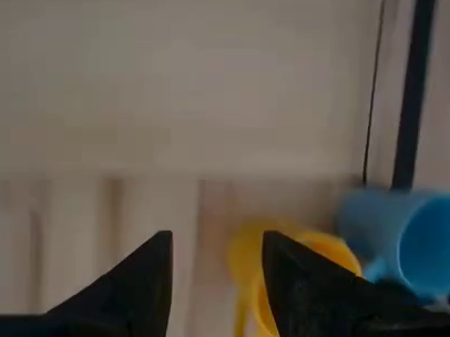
What's the offset between my fingertips and the blue mug, per axis of my own frame? A rough figure will do. -> Go 8 inches to the right, 5 inches down and 8 inches forward.
